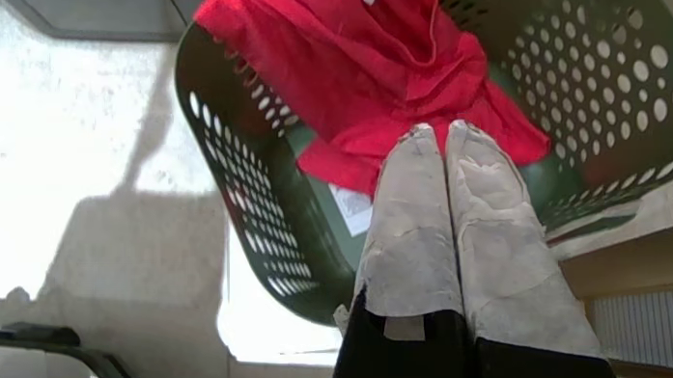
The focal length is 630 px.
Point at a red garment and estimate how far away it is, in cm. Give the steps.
Pixel: (373, 65)
Edges: (289, 106), (438, 3)
Apparent size = sqrt((438 - 289)^2 + (106 - 3)^2) = 181 px
Actual size: about 17.3 cm
Depth = focal length * actual size / apparent size = 630 * 17.3 / 181 = 60.2 cm
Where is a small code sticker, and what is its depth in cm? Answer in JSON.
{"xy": [351, 200], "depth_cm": 76.3}
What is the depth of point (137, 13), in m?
0.72
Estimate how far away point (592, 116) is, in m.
0.66
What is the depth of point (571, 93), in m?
0.68
